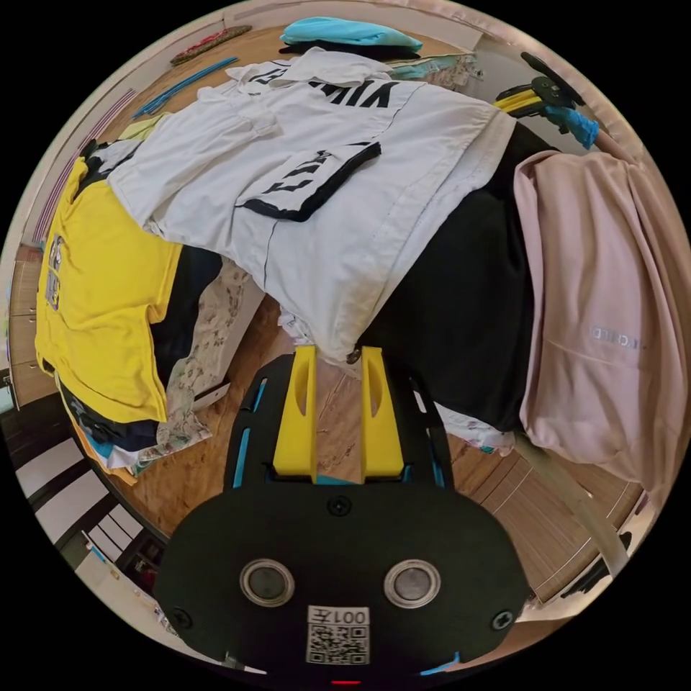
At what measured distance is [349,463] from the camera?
0.838 m

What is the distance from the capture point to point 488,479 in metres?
0.891

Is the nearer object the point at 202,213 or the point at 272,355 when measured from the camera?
the point at 202,213

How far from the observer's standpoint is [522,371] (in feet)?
0.390

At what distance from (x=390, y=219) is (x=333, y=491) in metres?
0.155

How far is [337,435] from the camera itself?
0.817 m

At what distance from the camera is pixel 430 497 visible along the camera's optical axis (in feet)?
0.154

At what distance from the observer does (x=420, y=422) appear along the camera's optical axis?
0.252 feet

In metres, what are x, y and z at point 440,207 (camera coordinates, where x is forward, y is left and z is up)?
(0.117, -0.068, 0.104)

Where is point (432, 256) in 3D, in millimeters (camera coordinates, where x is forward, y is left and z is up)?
(121, -58, 63)

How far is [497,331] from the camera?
11.7cm

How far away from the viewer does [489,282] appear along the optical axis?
11.1 centimetres

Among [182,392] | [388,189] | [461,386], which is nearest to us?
[388,189]

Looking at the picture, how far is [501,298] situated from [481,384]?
0.070 metres

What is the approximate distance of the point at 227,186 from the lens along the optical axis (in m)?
0.166

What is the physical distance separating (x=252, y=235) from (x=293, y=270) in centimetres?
7.3

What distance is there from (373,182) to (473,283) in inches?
4.33

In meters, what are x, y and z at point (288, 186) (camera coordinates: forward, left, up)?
(0.147, 0.055, 0.153)

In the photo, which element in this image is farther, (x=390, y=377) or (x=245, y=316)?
(x=245, y=316)

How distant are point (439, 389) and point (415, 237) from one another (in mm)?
129

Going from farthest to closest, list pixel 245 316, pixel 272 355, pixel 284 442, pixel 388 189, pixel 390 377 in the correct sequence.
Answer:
pixel 272 355 > pixel 245 316 > pixel 388 189 > pixel 390 377 > pixel 284 442

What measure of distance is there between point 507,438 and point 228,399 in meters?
0.940

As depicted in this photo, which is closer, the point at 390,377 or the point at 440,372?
the point at 390,377
